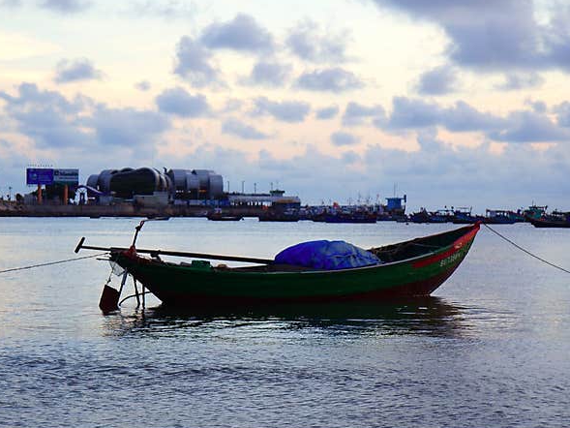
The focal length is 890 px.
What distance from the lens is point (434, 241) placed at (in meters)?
38.2

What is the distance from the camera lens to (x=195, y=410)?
53.6ft

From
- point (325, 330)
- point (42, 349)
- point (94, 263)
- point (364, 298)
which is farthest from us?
point (94, 263)

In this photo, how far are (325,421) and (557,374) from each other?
25.7ft

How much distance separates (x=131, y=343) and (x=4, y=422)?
9.42m

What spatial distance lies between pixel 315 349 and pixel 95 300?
15291 millimetres

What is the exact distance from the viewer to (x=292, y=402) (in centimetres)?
1717

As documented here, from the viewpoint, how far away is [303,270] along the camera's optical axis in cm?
3174

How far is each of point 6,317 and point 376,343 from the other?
13.5m

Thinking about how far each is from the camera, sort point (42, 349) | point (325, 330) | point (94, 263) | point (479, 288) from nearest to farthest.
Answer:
point (42, 349)
point (325, 330)
point (479, 288)
point (94, 263)

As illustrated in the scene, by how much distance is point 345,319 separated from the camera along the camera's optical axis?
99.3 ft

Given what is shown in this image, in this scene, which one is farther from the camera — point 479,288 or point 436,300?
point 479,288

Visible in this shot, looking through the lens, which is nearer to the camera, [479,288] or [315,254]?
[315,254]

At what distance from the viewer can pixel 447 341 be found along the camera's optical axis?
26.3 metres

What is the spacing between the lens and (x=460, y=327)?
29761 millimetres

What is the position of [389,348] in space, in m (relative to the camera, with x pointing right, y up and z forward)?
(2.84, -3.66, 24.41)

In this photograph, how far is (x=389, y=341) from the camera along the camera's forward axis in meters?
25.7

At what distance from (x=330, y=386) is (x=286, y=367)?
2409mm

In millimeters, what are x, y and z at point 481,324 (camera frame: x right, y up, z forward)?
(6718, -3803, 30900)

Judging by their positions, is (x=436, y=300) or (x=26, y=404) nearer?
(x=26, y=404)

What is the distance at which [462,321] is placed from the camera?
1240 inches

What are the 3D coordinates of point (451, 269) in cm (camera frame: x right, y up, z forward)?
(694, -233, 3766)

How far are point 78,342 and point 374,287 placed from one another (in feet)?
39.7
